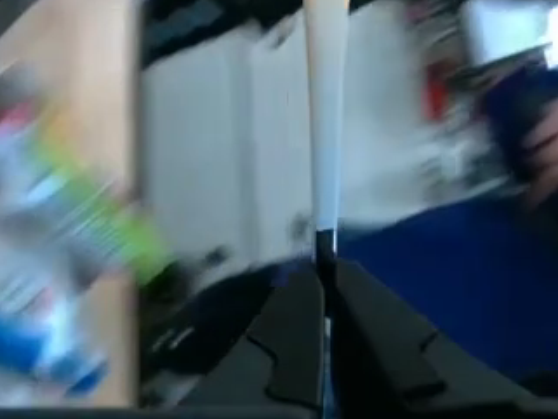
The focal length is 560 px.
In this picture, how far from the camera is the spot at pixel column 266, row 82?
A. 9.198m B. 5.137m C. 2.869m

C.

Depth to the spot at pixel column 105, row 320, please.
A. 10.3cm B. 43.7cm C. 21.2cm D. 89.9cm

B.

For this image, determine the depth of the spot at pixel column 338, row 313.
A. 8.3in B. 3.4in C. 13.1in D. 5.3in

B.

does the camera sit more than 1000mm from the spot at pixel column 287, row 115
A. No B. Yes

B.

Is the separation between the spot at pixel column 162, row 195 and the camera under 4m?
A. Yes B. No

A.

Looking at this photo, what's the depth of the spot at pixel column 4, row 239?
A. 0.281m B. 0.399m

A.

